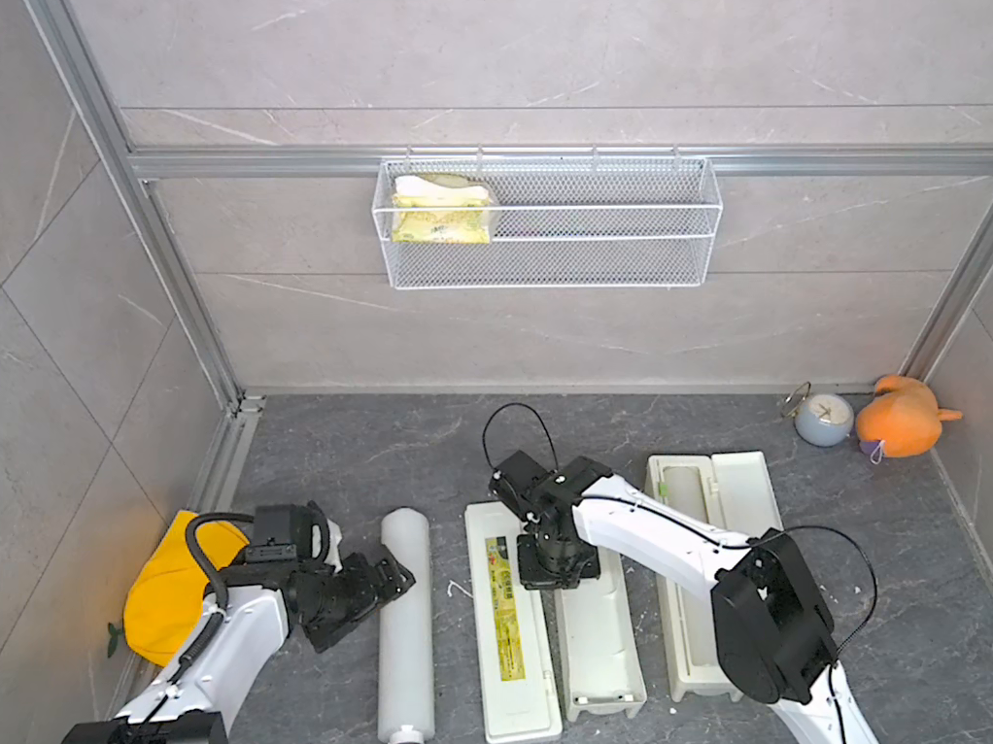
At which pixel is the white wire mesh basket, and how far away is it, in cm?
(480, 221), 88.4 cm
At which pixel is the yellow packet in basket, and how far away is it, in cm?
(427, 208), 88.5 cm
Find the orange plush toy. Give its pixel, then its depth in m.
(904, 414), 1.093 m
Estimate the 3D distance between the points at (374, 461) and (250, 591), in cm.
53.4
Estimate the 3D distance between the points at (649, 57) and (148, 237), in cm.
71.7
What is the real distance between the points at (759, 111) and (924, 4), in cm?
20.0
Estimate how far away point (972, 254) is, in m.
1.047
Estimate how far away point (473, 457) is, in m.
1.136
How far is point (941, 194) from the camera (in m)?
0.987
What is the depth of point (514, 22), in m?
0.815
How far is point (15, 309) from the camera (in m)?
0.762
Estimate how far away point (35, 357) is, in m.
0.794
